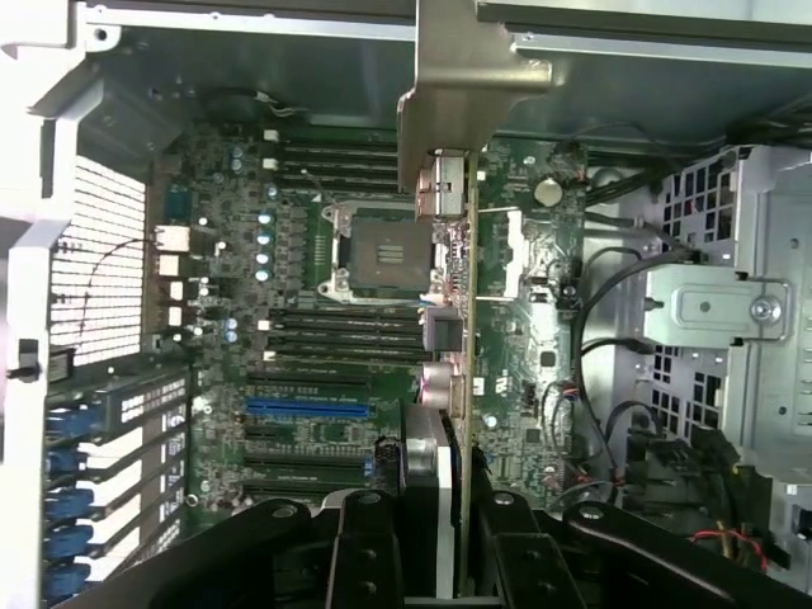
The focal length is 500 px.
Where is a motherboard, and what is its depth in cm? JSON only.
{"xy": [314, 278], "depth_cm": 36.6}
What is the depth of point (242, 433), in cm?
37.0
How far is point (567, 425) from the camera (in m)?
0.372
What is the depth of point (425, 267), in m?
0.365
